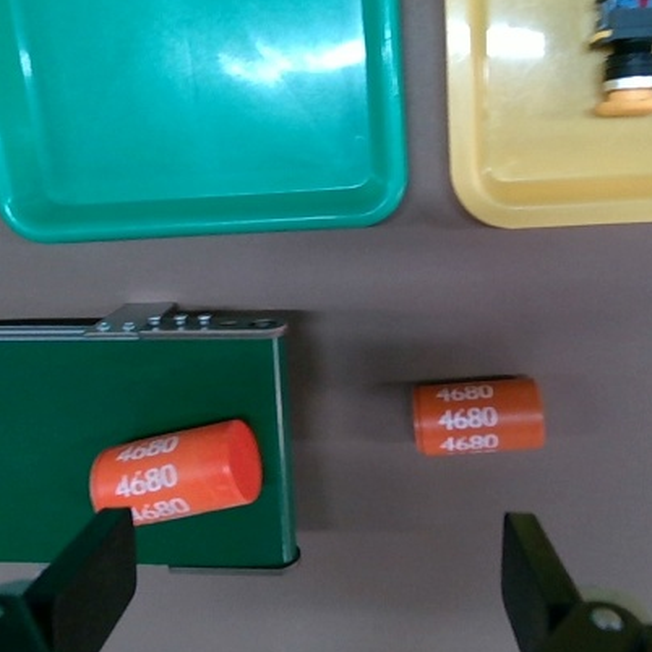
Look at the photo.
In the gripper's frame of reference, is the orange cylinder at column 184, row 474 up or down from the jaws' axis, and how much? down: 55mm
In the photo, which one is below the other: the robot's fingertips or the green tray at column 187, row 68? the robot's fingertips
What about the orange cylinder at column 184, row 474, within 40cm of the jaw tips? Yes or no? yes
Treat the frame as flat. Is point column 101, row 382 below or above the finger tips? above
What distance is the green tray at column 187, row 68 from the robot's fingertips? ~309mm
